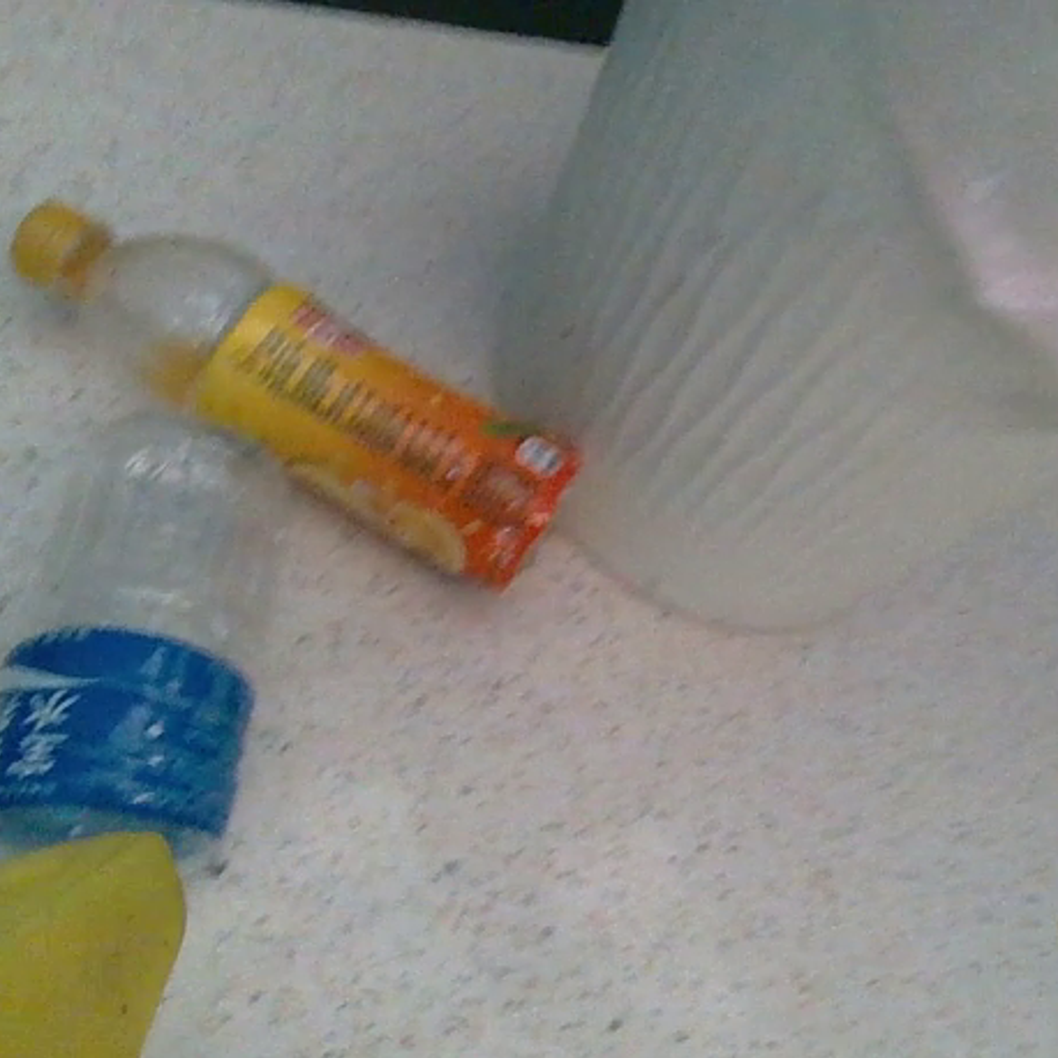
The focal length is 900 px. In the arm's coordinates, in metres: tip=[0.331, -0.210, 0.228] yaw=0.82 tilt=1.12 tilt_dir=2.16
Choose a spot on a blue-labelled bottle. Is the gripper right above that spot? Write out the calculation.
Blue-labelled bottle: at (123, 694)
Going straight down, the gripper lands at: (303, 1053)
Error right in the image ≈ -0.067 m
Error up in the image ≈ 0.070 m
Image right, in the arm's axes = (cos(yaw), sin(yaw)) = (cos(0.82), sin(0.82)) = (0.682, 0.731)
Image up, in the arm's axes = (-sin(yaw), cos(yaw)) = (-0.731, 0.682)
Move = error right * image right + error up * image up = -0.067 * (0.682, 0.731) + 0.070 * (-0.731, 0.682) = (-0.097, -0.001) m
Target = tip + move = (0.331, -0.210) + (-0.097, -0.001) = (0.234, -0.211) m
Distance to move = sqrt((-0.097)^2 + (-0.001)^2) = 0.097 m
Lined up (within 0.02 m)? 0.097 >= 0.02, so no
